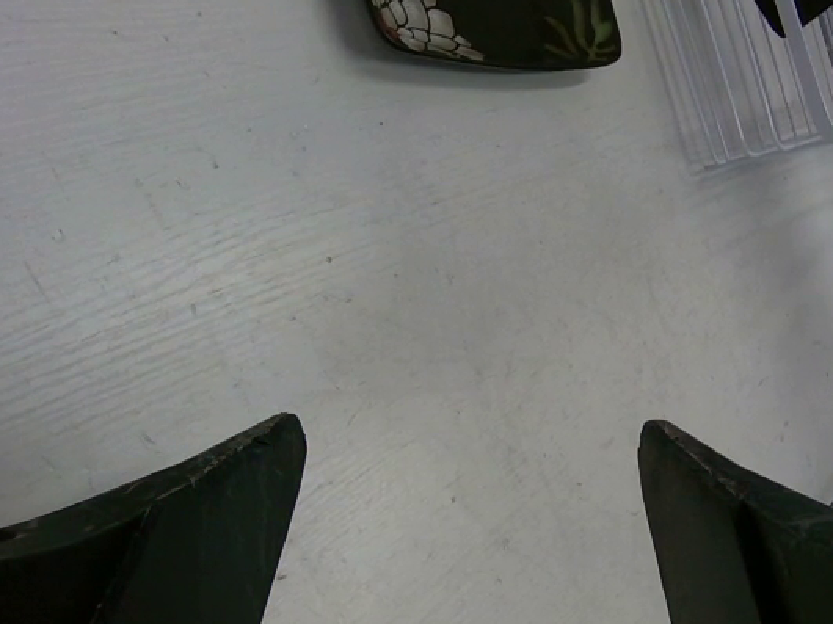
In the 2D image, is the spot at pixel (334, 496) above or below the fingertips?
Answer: below
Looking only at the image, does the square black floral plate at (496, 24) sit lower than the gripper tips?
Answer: no
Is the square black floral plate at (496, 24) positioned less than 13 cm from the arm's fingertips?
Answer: no
